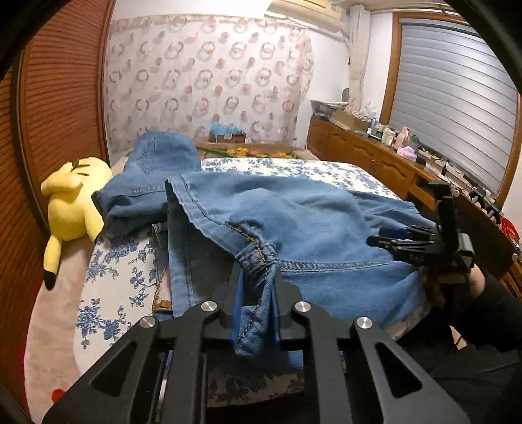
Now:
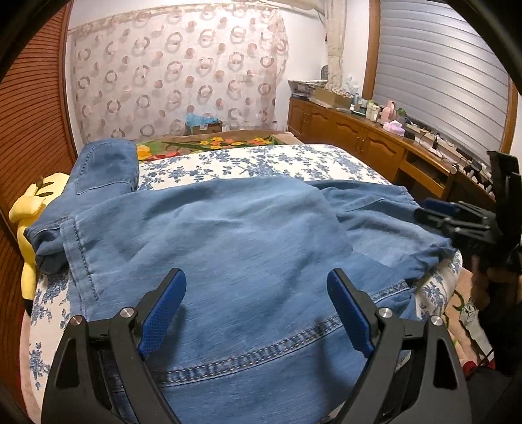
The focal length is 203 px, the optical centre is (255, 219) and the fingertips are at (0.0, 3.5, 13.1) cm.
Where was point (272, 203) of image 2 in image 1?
[321, 199]
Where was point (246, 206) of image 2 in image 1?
[305, 198]
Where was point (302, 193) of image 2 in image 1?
[342, 196]
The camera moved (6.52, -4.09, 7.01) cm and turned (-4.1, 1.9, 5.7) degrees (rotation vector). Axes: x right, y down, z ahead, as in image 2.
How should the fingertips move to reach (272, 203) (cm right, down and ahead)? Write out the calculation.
In image 1: (321, 199)
Lens distortion: too large to triangulate
Estimated depth ≈ 20.1 cm
Right of the camera = (x - centre x) * depth / focal length = (272 - 255) * 20.1 / 203 = 1.7 cm
Down from the camera = (y - centre y) * depth / focal length = (203 - 219) * 20.1 / 203 = -1.6 cm
Offset = (right, down, depth) - fingertips = (1.7, -1.6, 20.1) - (0.0, 3.5, 13.1) = (1.7, -5.1, 7.0) cm
Is that point where the fingertips would close? no
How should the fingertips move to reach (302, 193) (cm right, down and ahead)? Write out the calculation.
In image 1: (342, 196)
Lens distortion: too large to triangulate
Estimated depth ≈ 21.6 cm
Right of the camera ≈ 5.2 cm
Down from the camera ≈ -2.8 cm
Offset = (right, down, depth) - fingertips = (5.2, -2.8, 21.6) - (0.0, 3.5, 13.1) = (5.2, -6.3, 8.5) cm
Is that point where the fingertips would close? no
